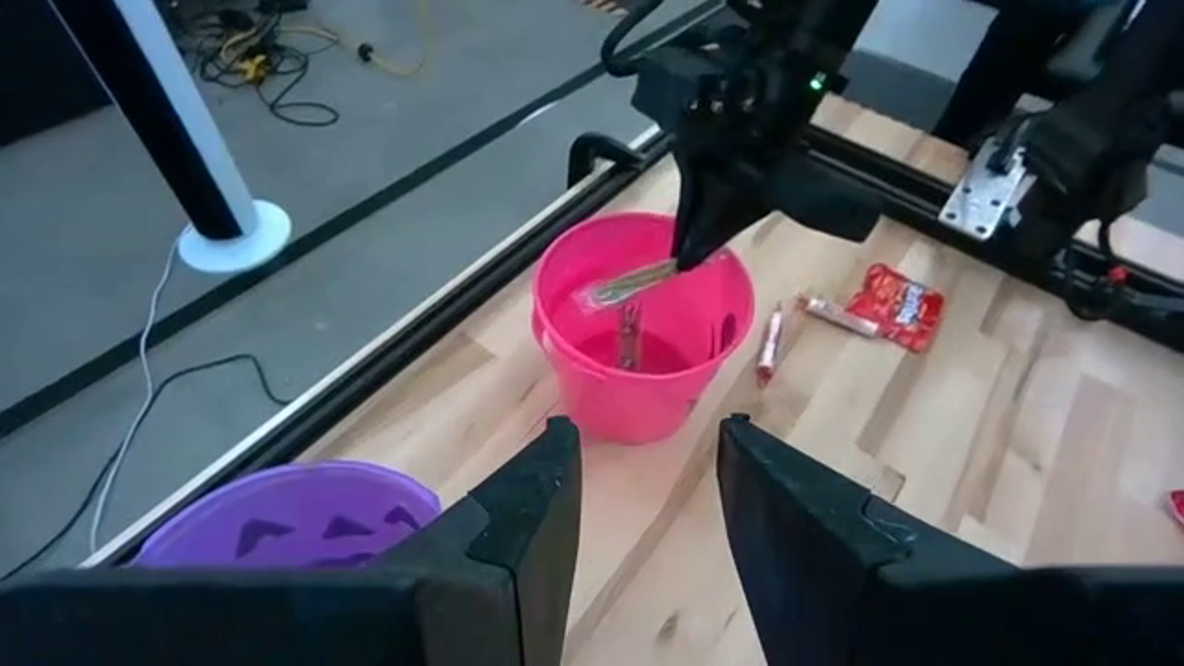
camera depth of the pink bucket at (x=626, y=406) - 15.4 inches
